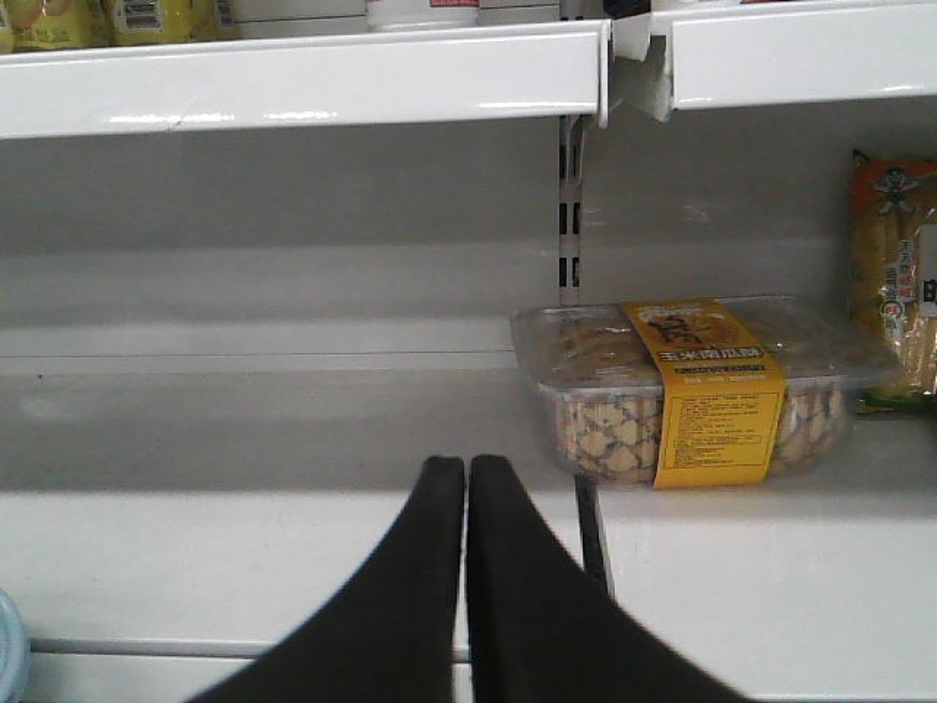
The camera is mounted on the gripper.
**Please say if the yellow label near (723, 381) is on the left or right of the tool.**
right

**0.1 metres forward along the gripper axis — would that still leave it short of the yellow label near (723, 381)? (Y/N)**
Y

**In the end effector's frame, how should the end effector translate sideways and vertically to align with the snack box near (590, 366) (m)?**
right: 0.085 metres; down: 0.127 metres

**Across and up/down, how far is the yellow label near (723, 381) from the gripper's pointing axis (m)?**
right: 0.159 metres; down: 0.119 metres

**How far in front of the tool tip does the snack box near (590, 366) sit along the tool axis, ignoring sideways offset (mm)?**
roughly 344 millimetres

